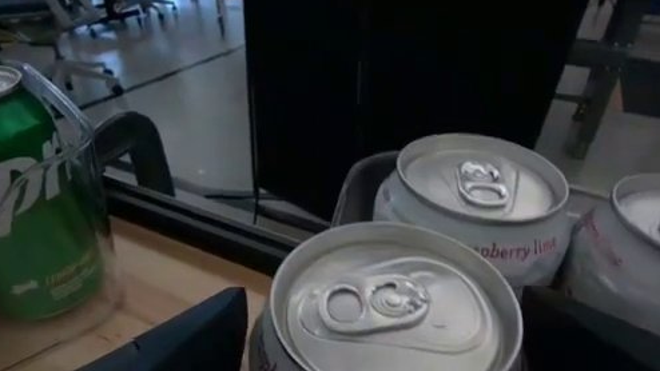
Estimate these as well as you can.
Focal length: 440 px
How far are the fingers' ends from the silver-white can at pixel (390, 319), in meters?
~0.017 m
